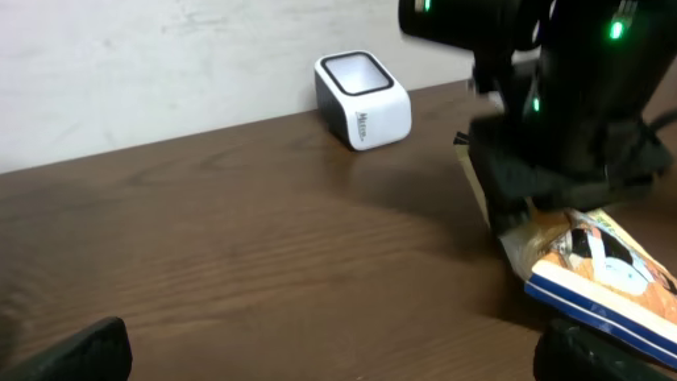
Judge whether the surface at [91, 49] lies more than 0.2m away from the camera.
Yes.
